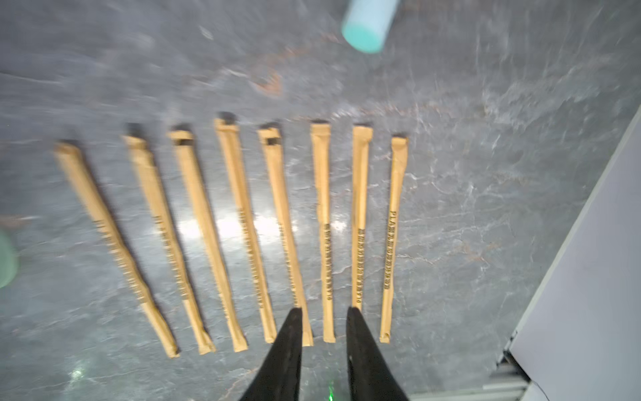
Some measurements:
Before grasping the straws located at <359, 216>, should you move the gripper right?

Yes

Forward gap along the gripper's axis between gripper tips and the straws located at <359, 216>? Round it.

Roughly 0.11 m

